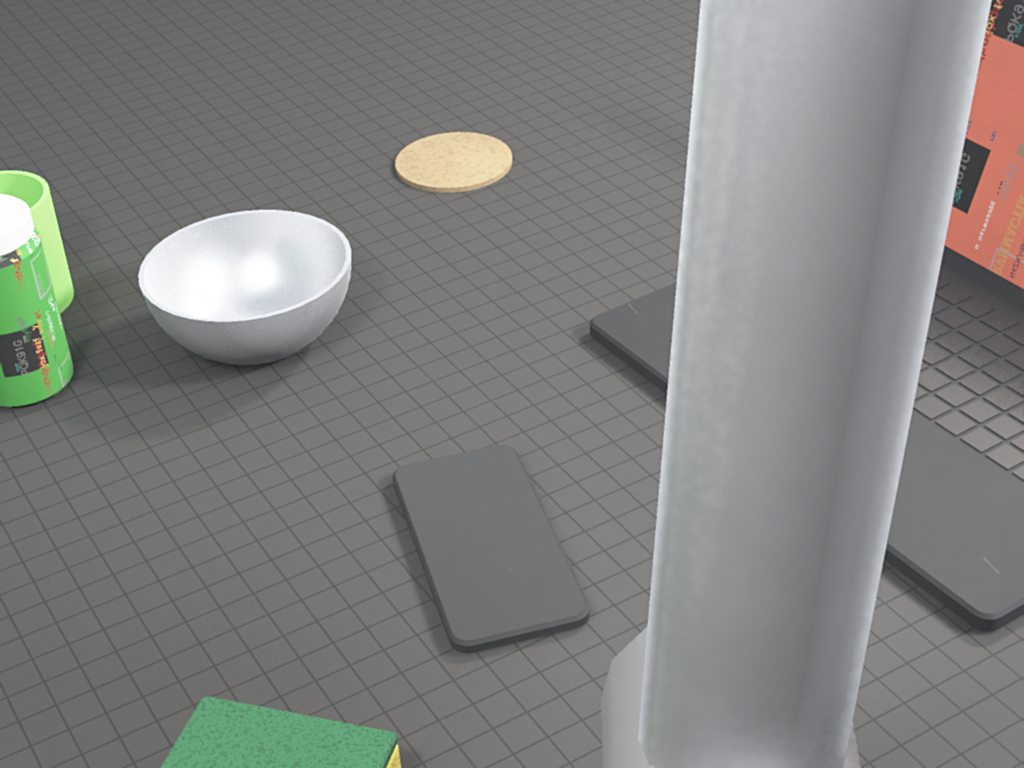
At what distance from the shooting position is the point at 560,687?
2.632ft

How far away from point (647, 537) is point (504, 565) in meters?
0.081

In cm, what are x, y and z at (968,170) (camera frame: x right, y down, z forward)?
(29.0, -13.5, 105.4)

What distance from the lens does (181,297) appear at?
1.067 metres

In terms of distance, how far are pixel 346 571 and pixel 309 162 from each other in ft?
1.531

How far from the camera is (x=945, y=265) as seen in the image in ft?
3.509

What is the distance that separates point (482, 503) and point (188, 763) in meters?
0.237

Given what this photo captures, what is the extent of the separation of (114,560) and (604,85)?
2.051 ft

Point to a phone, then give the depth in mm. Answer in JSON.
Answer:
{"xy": [488, 549], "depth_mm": 874}

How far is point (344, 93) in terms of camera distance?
135.0 centimetres

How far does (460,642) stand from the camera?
2.691 feet

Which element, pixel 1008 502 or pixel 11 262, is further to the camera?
pixel 11 262

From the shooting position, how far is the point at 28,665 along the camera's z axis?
2.735ft

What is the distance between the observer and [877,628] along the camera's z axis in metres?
0.824

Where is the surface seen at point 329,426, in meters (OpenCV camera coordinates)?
(-0.108, 0.025, 0.983)

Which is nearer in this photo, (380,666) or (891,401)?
(891,401)

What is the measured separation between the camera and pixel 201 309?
1.074 meters

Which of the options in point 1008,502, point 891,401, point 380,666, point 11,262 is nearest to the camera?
point 891,401
